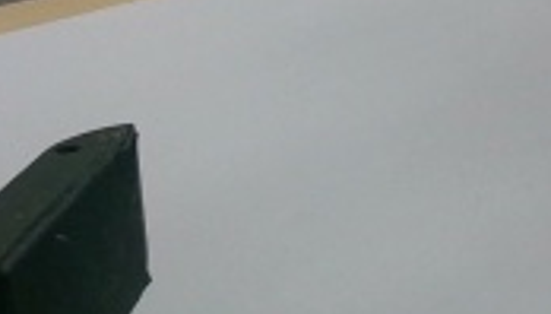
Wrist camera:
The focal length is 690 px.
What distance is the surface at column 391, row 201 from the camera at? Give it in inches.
12.2
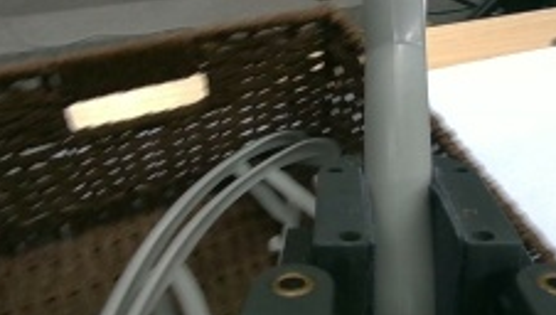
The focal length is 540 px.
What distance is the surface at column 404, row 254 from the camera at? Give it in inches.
3.6
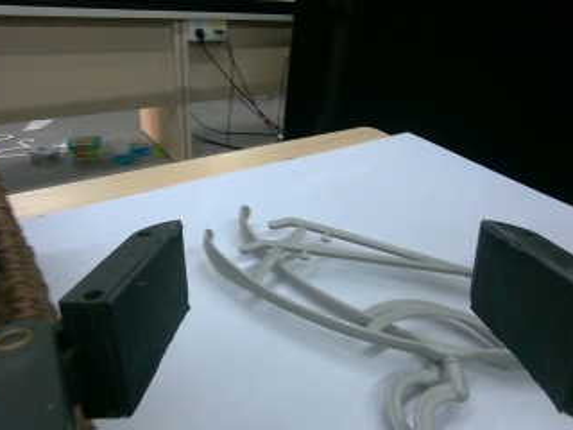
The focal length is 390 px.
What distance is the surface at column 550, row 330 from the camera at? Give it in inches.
2.9
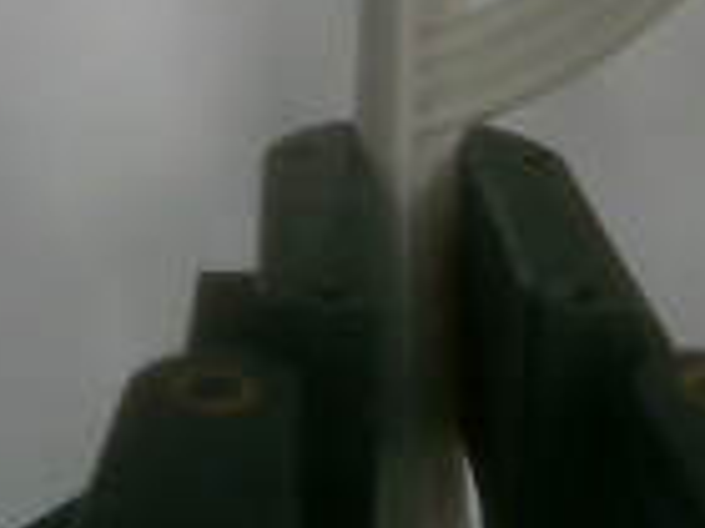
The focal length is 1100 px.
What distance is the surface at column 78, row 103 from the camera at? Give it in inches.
5.4
